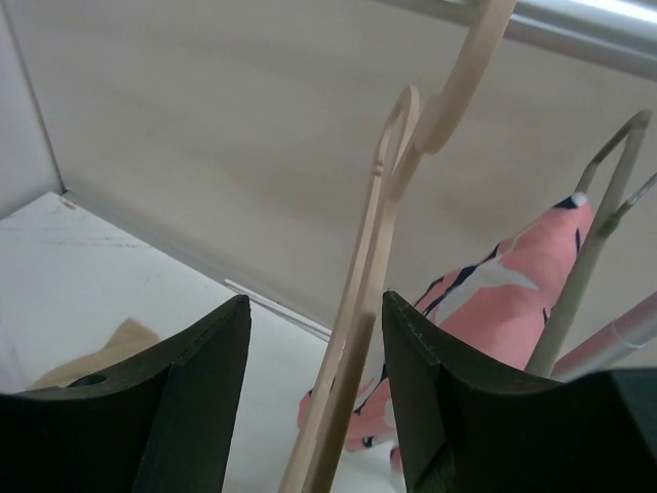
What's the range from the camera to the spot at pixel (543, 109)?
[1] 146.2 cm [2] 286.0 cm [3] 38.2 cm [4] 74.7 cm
3
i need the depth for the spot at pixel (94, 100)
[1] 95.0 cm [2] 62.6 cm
2
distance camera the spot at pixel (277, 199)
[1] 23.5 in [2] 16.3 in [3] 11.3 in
1
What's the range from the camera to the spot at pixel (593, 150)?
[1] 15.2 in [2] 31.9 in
1
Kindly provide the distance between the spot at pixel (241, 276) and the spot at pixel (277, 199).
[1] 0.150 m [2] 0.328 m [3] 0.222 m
3
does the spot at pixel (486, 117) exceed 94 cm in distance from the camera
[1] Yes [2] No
2
